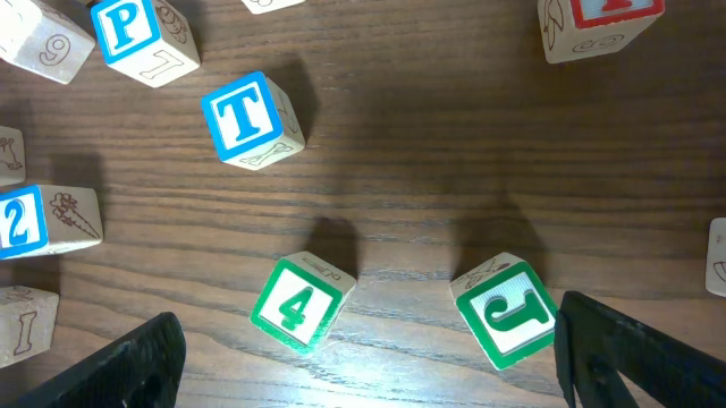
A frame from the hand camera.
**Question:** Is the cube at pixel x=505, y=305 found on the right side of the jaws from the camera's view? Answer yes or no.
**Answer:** yes

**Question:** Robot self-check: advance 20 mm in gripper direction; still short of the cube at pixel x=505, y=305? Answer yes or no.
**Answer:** yes

